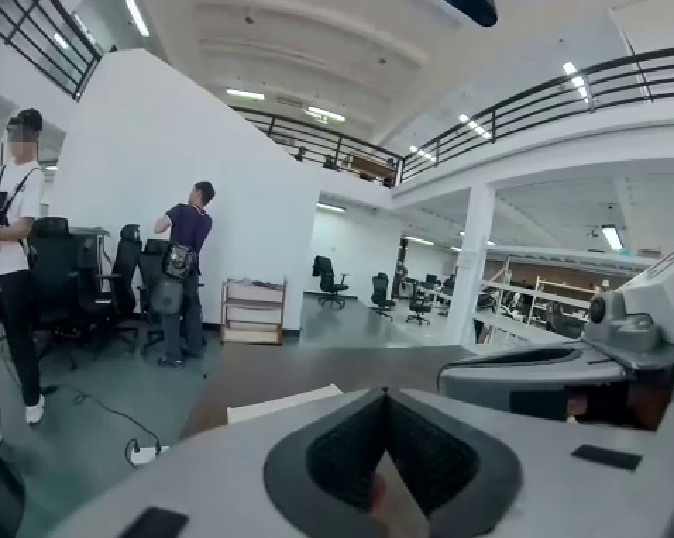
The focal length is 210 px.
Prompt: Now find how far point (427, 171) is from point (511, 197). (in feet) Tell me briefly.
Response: Around 5.1 feet, point to point.

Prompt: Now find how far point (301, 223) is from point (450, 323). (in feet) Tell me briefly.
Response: Around 8.0 feet, point to point.

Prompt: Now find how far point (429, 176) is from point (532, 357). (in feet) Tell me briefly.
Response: Around 12.7 feet, point to point.

